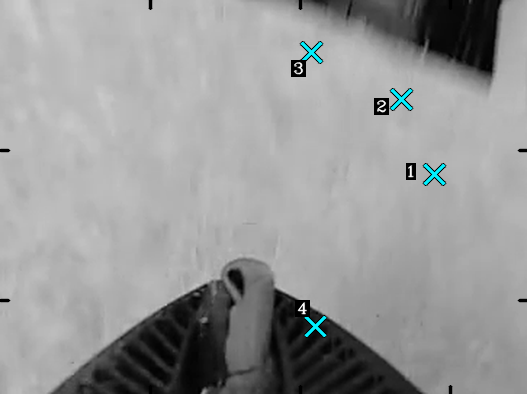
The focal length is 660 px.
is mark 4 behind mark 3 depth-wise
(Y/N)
N
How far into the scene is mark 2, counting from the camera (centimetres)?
41.9 cm
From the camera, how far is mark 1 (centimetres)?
40.3 cm
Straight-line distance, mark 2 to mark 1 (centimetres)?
5.4 cm
